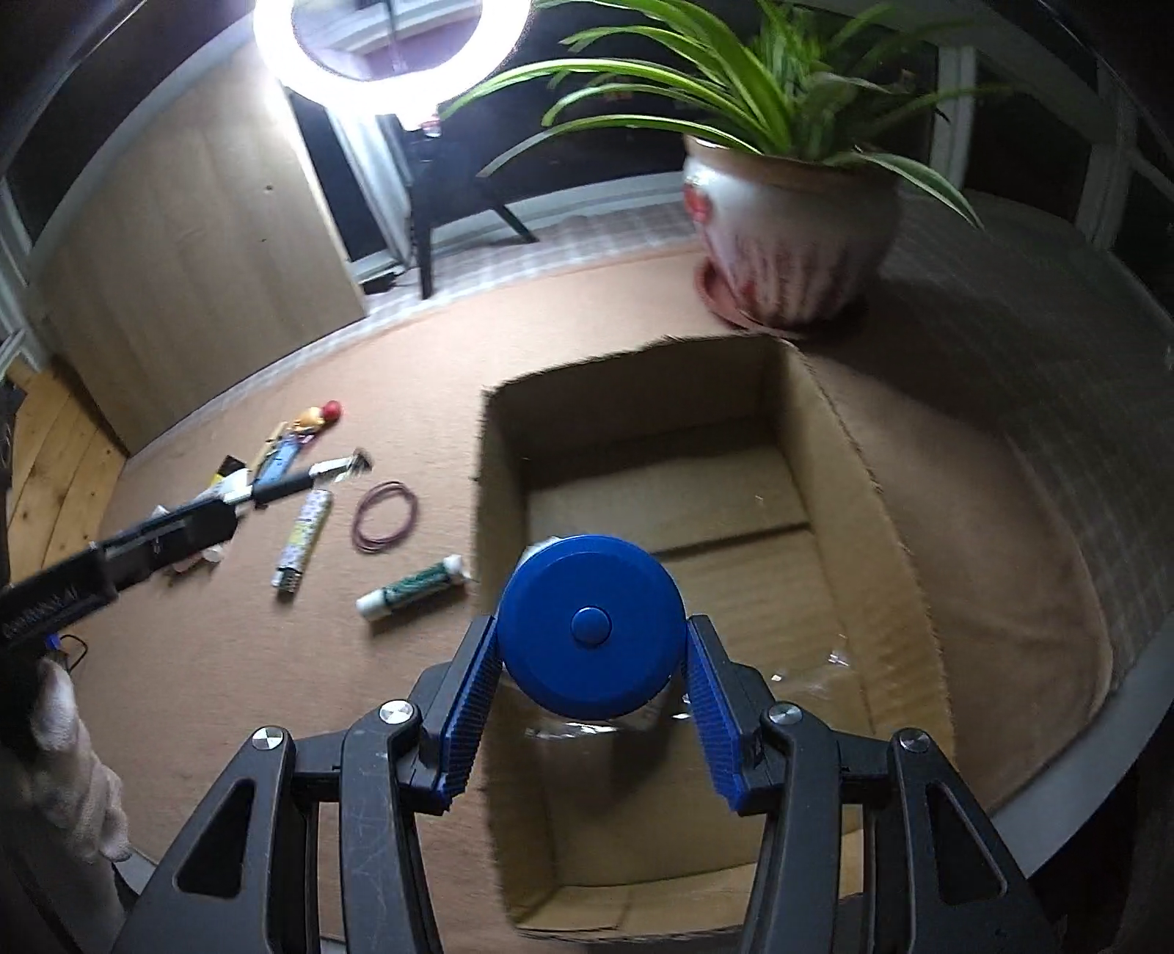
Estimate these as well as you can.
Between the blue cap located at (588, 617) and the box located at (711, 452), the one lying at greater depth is the box.
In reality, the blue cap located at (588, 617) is 5 cm wide.
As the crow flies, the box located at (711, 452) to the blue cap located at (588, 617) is 17 cm.
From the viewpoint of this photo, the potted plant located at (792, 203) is 20 cm away.
